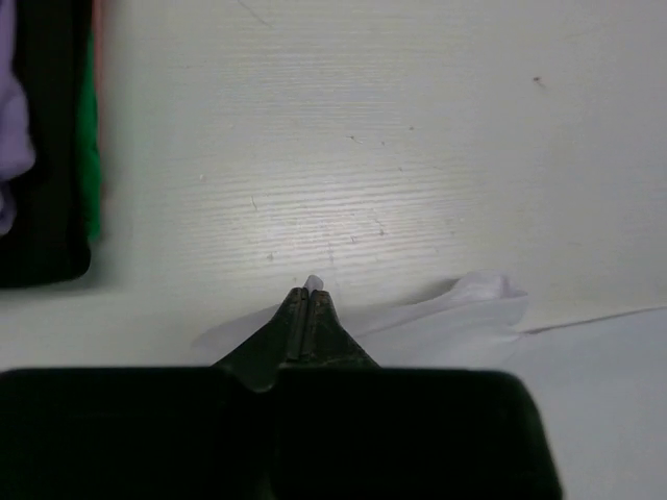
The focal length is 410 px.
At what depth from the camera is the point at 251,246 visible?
0.239 meters

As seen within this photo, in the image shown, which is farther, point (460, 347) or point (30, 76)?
point (460, 347)

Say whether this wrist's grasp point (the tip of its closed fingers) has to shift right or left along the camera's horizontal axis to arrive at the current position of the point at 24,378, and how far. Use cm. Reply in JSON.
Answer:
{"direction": "left", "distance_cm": 2.0}

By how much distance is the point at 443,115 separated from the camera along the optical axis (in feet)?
0.824

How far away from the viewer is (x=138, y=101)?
0.785ft

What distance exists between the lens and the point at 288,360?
84 millimetres

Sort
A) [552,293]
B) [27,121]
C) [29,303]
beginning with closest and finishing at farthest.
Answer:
[27,121]
[29,303]
[552,293]

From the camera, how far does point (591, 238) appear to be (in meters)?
0.253

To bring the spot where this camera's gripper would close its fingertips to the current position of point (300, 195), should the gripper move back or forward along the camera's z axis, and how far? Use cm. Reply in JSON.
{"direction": "forward", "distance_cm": 9.3}

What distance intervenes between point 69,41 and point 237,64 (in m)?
0.089

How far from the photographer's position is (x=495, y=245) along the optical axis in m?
0.249

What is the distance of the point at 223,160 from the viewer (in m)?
0.241

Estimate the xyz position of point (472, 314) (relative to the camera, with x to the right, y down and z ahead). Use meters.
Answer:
(0.086, 0.035, 0.240)

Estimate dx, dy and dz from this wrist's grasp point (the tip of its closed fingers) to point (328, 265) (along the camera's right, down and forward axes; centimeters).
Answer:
(0.7, -1.0, 9.2)

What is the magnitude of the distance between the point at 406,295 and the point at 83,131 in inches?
7.56

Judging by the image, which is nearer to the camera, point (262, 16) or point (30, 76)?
point (30, 76)

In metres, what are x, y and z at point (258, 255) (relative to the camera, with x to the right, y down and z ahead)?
(-0.039, 0.001, 0.239)

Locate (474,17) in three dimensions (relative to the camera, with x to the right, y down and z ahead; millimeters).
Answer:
(94, -150, 256)

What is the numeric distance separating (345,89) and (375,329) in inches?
5.75

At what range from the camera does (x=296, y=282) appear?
240 millimetres

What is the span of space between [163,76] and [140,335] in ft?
0.501

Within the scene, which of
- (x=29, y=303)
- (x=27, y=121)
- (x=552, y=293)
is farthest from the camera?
(x=552, y=293)

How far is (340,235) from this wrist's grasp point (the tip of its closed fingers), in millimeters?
98

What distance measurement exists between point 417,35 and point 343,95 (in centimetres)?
6.1

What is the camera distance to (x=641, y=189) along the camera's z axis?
0.842 ft

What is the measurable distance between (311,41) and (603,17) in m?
0.191

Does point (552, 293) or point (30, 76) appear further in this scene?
point (552, 293)
